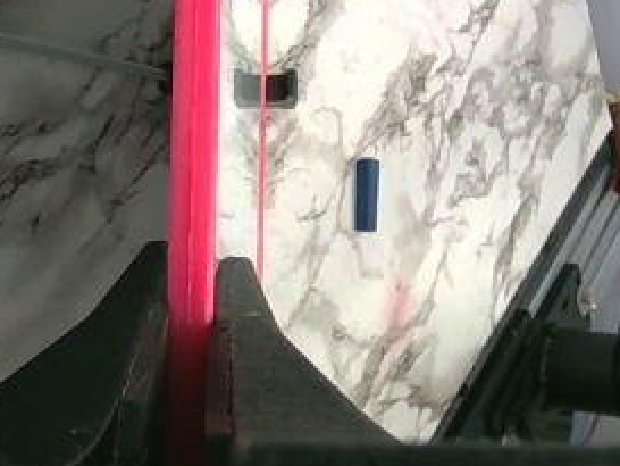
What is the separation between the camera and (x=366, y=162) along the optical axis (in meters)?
0.516

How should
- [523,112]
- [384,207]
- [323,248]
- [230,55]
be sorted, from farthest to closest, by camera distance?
[523,112] > [384,207] > [323,248] > [230,55]

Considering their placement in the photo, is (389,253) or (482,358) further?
(482,358)

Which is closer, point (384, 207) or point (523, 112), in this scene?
point (384, 207)

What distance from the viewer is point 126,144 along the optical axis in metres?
0.370

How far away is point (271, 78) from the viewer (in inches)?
17.36

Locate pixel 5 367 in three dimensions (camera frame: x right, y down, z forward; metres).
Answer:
(-0.113, 0.050, 0.324)

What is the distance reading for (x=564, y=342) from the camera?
2.346ft

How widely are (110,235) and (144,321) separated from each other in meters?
0.264

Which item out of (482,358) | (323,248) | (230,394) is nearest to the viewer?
(230,394)

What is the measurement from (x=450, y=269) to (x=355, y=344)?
4.85 inches

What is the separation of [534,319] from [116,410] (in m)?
0.666

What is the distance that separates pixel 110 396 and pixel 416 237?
0.496 meters

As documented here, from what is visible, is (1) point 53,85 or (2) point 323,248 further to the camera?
(2) point 323,248

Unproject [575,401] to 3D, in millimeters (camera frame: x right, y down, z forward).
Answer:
(200, 126, 707)

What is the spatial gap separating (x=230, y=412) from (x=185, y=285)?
1.20 inches

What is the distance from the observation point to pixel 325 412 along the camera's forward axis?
84 millimetres

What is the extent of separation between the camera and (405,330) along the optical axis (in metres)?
0.565

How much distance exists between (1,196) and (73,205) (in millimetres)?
35

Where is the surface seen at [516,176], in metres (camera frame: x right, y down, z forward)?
(0.157, -0.045, 0.701)

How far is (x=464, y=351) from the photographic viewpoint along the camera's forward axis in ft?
2.081

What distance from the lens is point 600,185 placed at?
2.837 feet

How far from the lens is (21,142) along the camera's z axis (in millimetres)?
326
